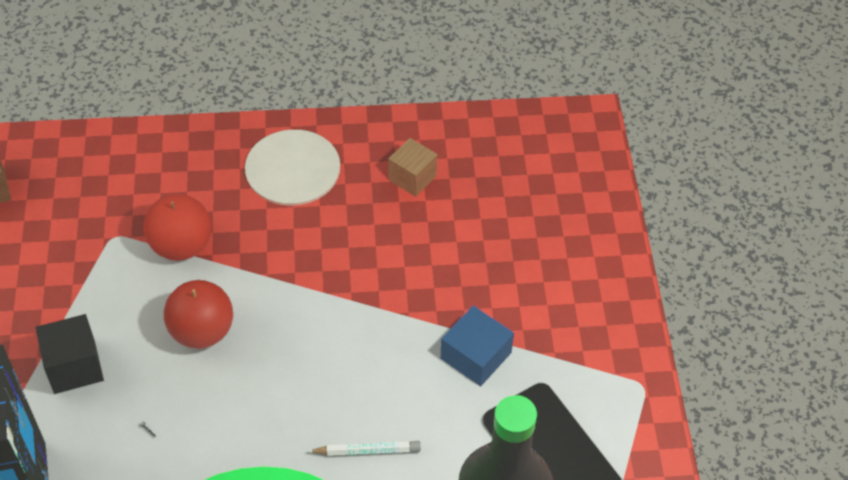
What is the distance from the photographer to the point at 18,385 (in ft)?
4.000

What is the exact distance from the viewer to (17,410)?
1.190 m

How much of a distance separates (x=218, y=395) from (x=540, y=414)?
1.032 ft

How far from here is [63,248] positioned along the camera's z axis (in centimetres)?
145.5

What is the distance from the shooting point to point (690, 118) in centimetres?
281.1

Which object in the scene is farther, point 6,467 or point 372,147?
point 372,147

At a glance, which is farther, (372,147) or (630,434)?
(372,147)

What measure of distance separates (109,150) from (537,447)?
586 mm

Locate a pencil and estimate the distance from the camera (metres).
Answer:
[368, 448], 1.311 metres

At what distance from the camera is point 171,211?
1.405 meters

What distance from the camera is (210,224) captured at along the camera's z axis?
1430 millimetres

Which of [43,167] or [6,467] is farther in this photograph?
[43,167]

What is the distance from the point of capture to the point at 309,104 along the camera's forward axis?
2817 mm

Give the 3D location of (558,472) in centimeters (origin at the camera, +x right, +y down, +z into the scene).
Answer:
(12.7, 21.9, 130.2)

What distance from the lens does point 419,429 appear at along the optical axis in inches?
52.58

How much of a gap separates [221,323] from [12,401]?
0.240m

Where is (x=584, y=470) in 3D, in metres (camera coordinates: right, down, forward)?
(0.151, 0.217, 1.304)

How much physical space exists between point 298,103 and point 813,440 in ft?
3.930
